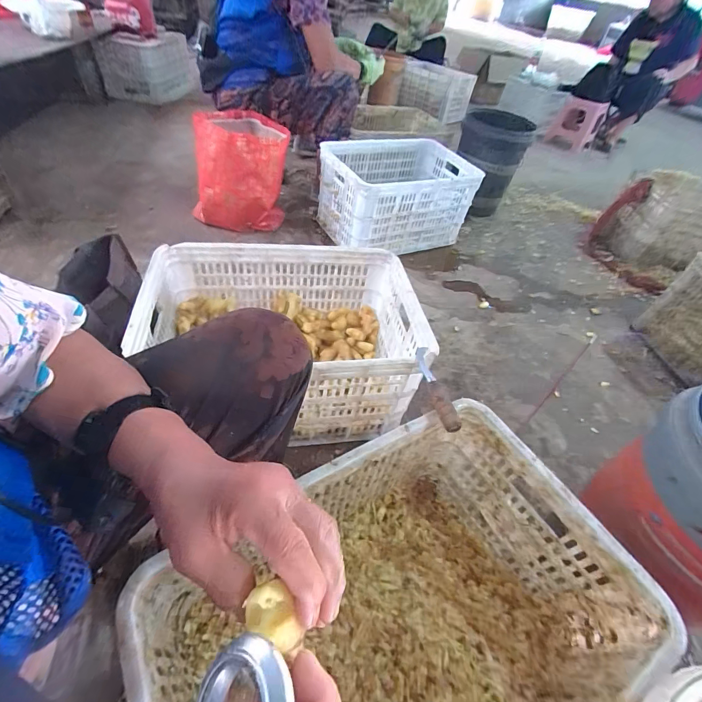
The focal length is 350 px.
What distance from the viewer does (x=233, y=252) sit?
749 millimetres

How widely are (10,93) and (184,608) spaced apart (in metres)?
1.828

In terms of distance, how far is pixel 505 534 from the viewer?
0.584 meters

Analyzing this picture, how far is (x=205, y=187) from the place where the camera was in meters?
1.112

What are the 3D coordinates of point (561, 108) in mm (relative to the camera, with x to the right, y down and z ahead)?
(1304, -1507, 2170)

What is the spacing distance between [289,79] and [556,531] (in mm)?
1288

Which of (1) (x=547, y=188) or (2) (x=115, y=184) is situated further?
(1) (x=547, y=188)

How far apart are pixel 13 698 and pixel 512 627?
57.5 centimetres

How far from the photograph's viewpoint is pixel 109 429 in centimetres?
27.8

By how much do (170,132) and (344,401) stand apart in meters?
1.545

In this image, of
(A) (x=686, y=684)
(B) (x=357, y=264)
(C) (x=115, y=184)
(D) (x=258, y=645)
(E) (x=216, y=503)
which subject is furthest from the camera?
(C) (x=115, y=184)

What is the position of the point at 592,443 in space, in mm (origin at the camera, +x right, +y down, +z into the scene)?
(591, 226, 854)

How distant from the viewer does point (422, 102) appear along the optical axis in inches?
86.88

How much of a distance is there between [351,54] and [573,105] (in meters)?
1.687

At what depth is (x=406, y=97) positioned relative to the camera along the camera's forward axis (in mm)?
2163

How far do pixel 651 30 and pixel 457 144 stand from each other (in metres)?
1.441

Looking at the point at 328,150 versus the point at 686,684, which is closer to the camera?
the point at 686,684

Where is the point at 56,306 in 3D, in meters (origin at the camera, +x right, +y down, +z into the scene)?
(-0.257, -0.039, 0.305)

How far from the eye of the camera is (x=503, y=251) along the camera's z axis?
1.421m

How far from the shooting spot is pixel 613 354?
3.565 ft

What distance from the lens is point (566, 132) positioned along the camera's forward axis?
87.28 inches

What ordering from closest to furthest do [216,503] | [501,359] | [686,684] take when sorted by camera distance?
1. [216,503]
2. [686,684]
3. [501,359]
